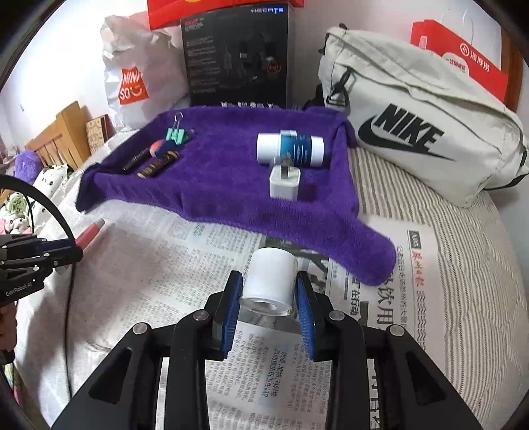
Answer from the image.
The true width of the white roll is 3 centimetres.
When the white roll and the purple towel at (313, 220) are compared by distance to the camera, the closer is the white roll.
